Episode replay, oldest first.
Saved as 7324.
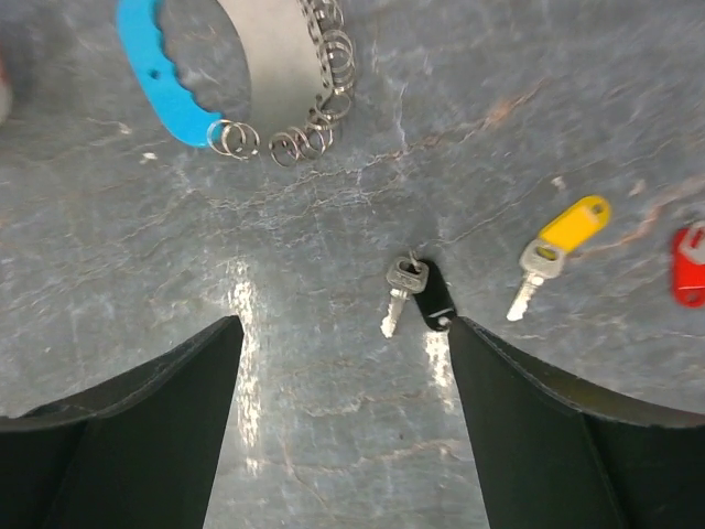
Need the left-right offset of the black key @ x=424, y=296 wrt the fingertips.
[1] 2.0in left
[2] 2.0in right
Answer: [2] 2.0in right
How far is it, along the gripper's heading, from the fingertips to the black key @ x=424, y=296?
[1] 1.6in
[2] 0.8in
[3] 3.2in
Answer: [3] 3.2in
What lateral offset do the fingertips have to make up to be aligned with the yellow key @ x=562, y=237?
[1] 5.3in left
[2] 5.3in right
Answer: [2] 5.3in right
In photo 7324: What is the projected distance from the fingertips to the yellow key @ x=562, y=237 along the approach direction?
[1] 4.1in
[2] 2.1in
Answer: [1] 4.1in
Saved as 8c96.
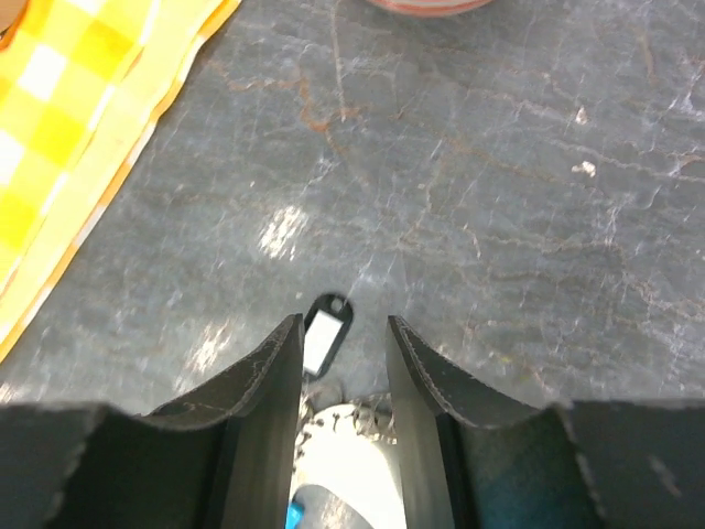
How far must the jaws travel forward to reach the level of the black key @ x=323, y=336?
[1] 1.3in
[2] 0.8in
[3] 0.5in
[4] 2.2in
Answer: [1] 1.3in
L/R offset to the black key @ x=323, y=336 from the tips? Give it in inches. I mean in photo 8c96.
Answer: 0.5in left
